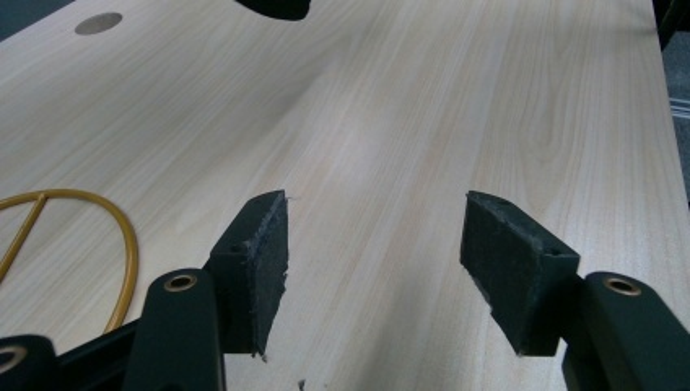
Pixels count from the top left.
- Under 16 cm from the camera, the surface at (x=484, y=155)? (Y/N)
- N
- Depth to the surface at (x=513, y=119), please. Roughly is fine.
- In this image, the depth of the surface at (x=513, y=119) is roughly 23 cm.
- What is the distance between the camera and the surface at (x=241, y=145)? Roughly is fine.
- The camera sees the surface at (x=241, y=145) at a depth of 24 cm.
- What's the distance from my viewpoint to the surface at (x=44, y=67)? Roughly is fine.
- In this image, the depth of the surface at (x=44, y=67) is roughly 33 cm.
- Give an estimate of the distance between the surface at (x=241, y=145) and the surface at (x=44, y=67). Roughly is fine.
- The real-world distance between the surface at (x=241, y=145) and the surface at (x=44, y=67) is approximately 25 cm.
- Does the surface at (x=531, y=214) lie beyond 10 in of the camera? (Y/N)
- N
